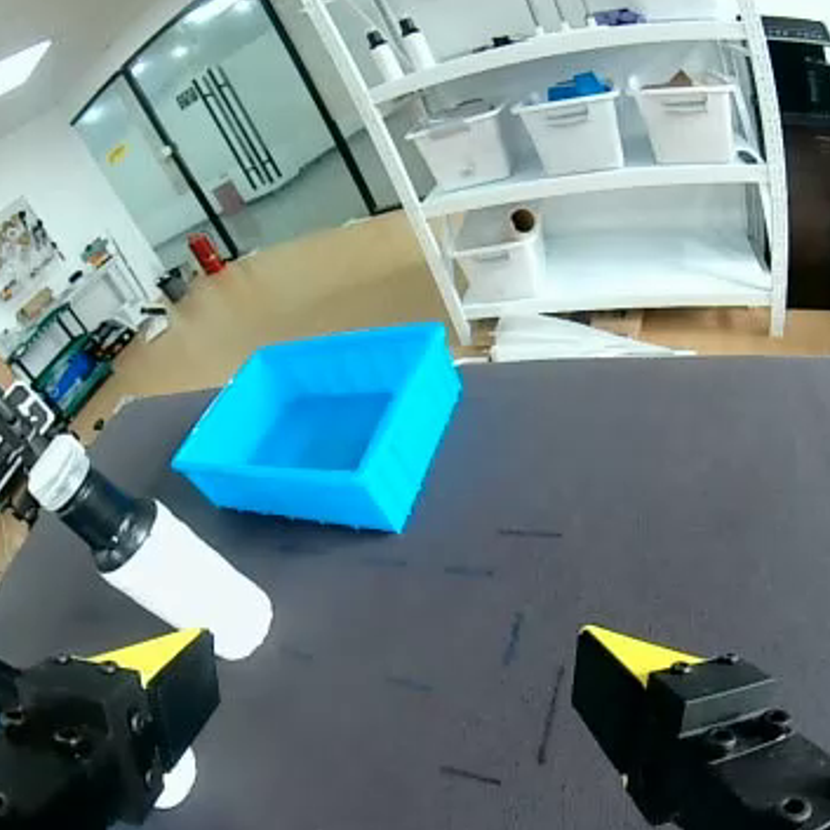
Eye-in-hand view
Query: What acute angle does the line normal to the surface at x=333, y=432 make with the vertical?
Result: around 1 deg
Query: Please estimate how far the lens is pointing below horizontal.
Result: around 38 deg
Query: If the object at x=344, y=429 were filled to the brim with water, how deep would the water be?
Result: around 6.6 centimetres
